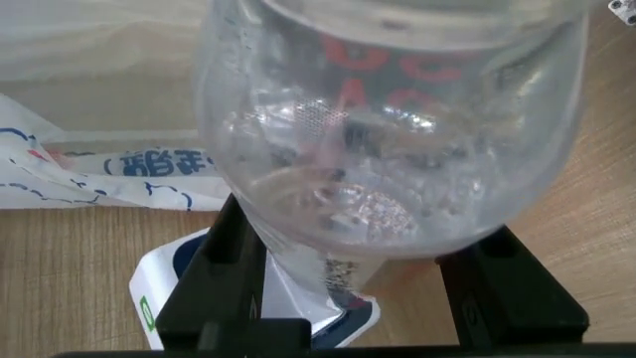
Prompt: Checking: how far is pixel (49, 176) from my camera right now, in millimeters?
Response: 160

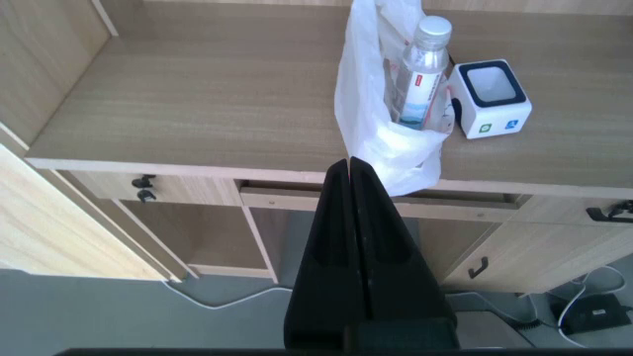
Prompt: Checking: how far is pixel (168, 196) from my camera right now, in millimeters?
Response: 604

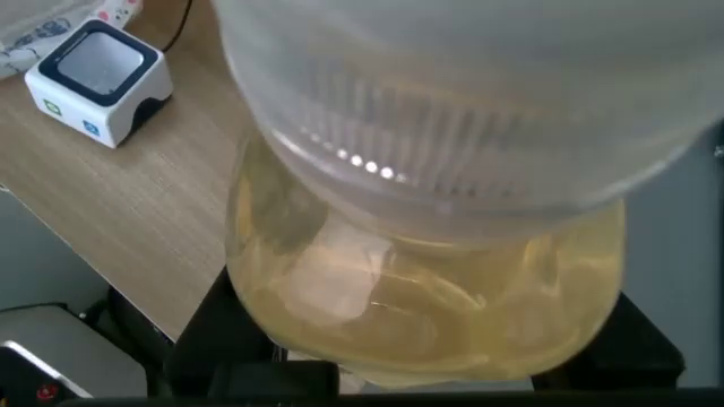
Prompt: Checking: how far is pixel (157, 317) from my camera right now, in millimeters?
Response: 366

